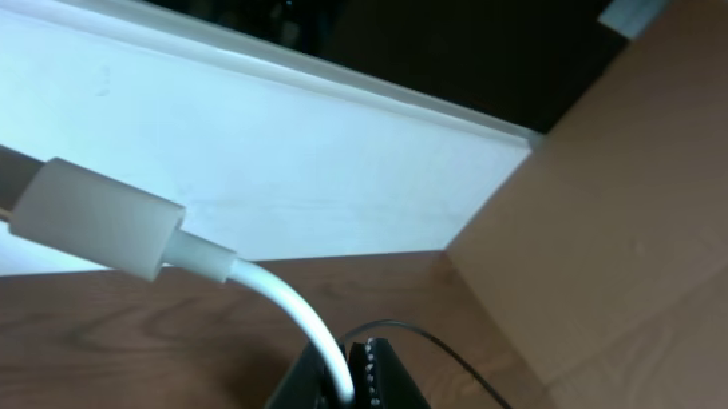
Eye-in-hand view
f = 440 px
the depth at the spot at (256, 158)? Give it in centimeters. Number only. 60.7
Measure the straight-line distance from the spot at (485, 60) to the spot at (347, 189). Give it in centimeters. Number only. 39.1
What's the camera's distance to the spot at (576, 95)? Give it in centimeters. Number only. 98.2
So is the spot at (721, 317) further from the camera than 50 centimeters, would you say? Yes
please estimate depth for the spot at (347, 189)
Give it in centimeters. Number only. 77.5
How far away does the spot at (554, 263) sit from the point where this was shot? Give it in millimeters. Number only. 992
